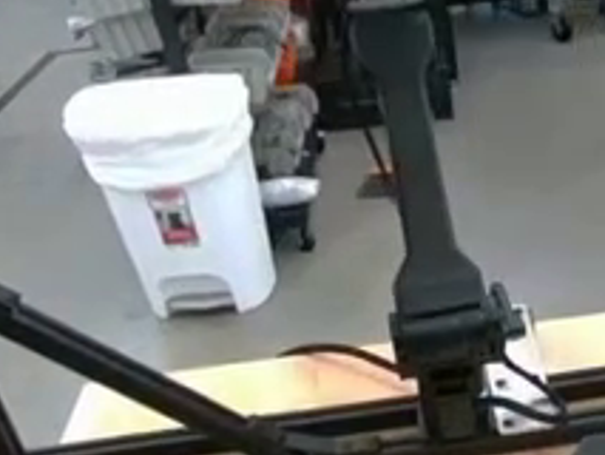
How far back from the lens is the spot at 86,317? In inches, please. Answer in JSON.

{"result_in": 106.8}

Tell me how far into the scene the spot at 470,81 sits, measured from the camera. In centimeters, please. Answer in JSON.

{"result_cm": 396.7}

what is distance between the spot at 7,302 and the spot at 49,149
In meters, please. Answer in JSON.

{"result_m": 3.299}

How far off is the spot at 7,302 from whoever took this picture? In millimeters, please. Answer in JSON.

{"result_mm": 706}

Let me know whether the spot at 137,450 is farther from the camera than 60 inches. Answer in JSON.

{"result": false}

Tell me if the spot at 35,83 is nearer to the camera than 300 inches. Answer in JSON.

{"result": true}

